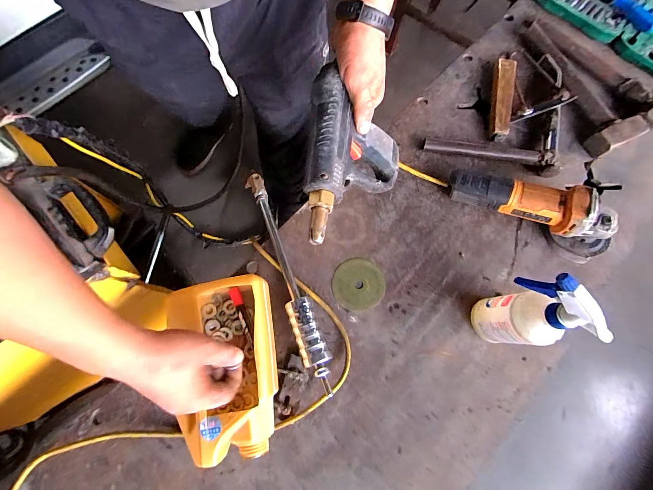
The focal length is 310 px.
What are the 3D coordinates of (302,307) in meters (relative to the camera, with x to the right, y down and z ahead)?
(-0.038, 0.099, 0.496)

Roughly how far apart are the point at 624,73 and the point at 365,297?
79.2 centimetres

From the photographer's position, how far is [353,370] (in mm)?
508

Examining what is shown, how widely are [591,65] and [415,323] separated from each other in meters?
0.710

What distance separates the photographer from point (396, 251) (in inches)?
22.33

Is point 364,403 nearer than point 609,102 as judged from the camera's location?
Yes

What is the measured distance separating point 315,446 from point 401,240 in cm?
36.5

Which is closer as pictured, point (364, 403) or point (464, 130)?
point (364, 403)

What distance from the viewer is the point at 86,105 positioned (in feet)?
3.396

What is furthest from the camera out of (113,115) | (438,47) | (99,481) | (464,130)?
(438,47)

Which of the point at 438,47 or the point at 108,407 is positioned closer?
the point at 108,407

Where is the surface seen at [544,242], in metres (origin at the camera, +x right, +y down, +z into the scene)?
(0.406, -0.004, 0.579)

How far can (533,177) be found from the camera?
2.017 ft

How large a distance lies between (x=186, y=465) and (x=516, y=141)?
2.748 ft

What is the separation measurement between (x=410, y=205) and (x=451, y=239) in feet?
0.319

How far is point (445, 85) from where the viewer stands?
684 mm

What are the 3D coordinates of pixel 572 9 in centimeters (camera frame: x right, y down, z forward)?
(58.7, -56.2, 74.2)

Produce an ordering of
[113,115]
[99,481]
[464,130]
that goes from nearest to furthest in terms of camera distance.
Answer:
1. [99,481]
2. [464,130]
3. [113,115]

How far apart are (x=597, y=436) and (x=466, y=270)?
0.966m

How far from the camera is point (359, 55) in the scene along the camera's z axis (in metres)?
0.345

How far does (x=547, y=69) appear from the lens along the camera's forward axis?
676 millimetres

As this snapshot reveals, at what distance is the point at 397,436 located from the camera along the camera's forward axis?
0.483 m

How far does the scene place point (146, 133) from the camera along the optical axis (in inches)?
49.07
